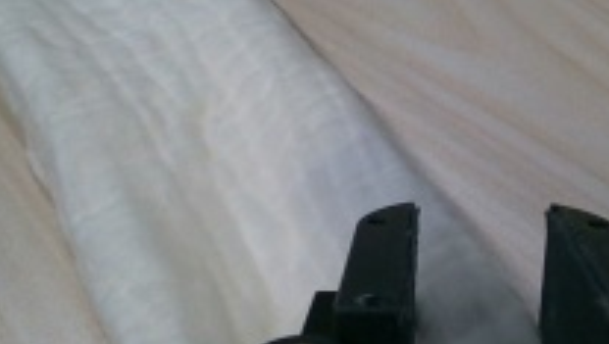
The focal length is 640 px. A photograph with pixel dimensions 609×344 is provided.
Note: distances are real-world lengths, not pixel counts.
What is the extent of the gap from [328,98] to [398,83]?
26mm

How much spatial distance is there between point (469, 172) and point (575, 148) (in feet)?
0.09

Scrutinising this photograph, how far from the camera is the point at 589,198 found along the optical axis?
13.8 cm

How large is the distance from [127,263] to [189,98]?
4.8 centimetres

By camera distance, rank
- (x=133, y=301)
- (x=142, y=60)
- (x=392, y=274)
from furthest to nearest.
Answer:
(x=142, y=60)
(x=133, y=301)
(x=392, y=274)

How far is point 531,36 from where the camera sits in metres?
0.17

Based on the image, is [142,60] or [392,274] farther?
[142,60]

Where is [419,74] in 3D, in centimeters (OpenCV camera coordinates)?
(3.1, -2.6, 16.9)

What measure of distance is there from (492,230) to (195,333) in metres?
0.07

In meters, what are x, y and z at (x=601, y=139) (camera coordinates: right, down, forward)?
(0.071, -0.008, 0.145)

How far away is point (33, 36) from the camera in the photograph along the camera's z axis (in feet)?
0.60

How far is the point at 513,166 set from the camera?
14.7 centimetres

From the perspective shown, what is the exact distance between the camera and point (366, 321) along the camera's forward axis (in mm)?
69

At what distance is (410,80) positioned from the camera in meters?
0.17

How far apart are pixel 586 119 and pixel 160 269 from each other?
104 millimetres

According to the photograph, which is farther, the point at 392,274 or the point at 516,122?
the point at 516,122

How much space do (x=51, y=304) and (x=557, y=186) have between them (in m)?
0.12

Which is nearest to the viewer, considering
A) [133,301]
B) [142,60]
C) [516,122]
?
[133,301]

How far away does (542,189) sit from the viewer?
0.14m

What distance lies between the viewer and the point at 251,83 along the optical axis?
6.29 inches

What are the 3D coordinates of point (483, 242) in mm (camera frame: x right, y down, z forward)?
(40, 16, 138)

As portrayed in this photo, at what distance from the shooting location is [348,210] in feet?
0.40

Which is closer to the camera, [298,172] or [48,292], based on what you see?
[298,172]
